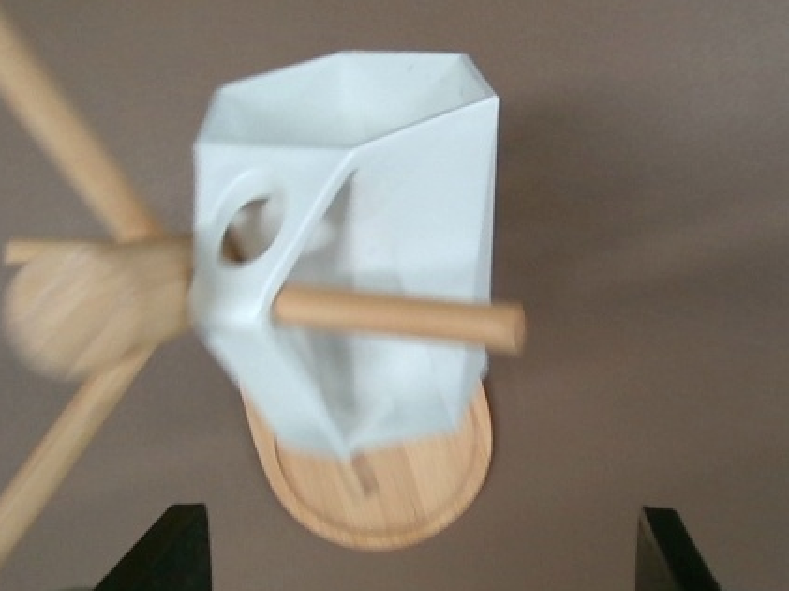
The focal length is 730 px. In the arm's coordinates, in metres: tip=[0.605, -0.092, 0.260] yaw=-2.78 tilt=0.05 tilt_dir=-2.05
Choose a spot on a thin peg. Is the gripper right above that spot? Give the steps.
Thin peg: at (398, 316)
Going straight down, the gripper lands at: (436, 355)
Offset right in the image ≈ -0.003 m
Offset up in the image ≈ 0.054 m
Image right, in the arm's axes = (cos(yaw), sin(yaw)) = (cos(-2.78), sin(-2.78)) = (-0.935, -0.354)
Image up, in the arm's axes = (-sin(yaw), cos(yaw)) = (0.354, -0.935)
Move = offset right * image right + offset up * image up = -0.003 * (-0.935, -0.354) + 0.054 * (0.354, -0.935) = (0.022, -0.049) m
New position = tip + move = (0.605, -0.092) + (0.022, -0.049) = (0.627, -0.141) m
Distance to move = sqrt(0.022^2 + (-0.049)^2) = 0.054 m
Lined up (within 0.02 m)? 0.054 >= 0.02, so no
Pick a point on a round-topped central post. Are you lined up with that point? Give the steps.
Round-topped central post: at (75, 316)
Going straight down, the gripper lands at: (436, 355)
Offset right in the image ≈ -0.062 m
Offset up in the image ≈ 0.058 m
Image right, in the arm's axes = (cos(yaw), sin(yaw)) = (cos(-2.78), sin(-2.78)) = (-0.935, -0.354)
Image up, in the arm's axes = (-sin(yaw), cos(yaw)) = (0.354, -0.935)
Move = offset right * image right + offset up * image up = -0.062 * (-0.935, -0.354) + 0.058 * (0.354, -0.935) = (0.079, -0.032) m
New position = tip + move = (0.605, -0.092) + (0.079, -0.032) = (0.684, -0.124) m
Distance to move = sqrt(0.079^2 + (-0.032)^2) = 0.085 m
Lined up (within 0.02 m)? 0.085 >= 0.02, so no
